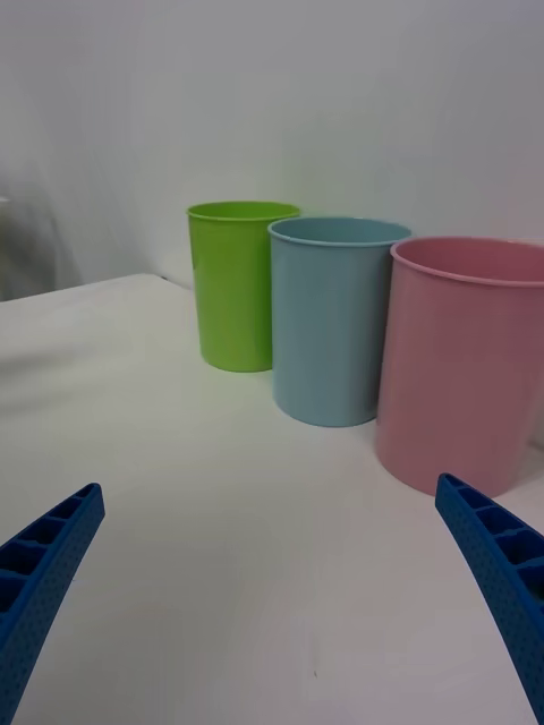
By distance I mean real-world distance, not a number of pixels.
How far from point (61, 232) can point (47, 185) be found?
0.543 ft

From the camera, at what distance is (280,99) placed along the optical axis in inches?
25.00

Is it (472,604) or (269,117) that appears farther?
(269,117)

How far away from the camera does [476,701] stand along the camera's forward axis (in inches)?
10.89

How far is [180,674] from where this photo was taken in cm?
29.0

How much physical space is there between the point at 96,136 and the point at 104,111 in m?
0.09

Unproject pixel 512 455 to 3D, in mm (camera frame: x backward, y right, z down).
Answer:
(-411, 228, 84)

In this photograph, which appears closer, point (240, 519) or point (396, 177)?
point (240, 519)

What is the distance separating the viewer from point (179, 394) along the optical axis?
0.61 meters

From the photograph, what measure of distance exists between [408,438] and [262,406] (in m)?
0.21

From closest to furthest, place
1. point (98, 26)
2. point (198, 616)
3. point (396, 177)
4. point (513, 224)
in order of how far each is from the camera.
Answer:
point (198, 616)
point (513, 224)
point (396, 177)
point (98, 26)

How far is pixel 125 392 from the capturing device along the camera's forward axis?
0.61m

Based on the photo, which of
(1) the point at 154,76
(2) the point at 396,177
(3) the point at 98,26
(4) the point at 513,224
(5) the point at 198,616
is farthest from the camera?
(3) the point at 98,26

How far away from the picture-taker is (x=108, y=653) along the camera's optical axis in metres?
0.30

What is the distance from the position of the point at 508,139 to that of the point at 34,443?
1.960ft

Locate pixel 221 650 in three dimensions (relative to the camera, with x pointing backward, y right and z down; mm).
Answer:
(-304, -32, 197)

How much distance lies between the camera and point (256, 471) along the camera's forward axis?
469mm

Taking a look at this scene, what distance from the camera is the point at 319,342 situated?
0.49 metres

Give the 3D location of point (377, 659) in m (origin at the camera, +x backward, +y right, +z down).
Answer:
(-0.298, 0.075, 0.200)

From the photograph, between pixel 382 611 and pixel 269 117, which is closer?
pixel 382 611

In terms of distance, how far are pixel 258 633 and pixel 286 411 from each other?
285 millimetres

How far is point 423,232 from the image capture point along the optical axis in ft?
1.75

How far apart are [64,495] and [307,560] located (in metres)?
0.24
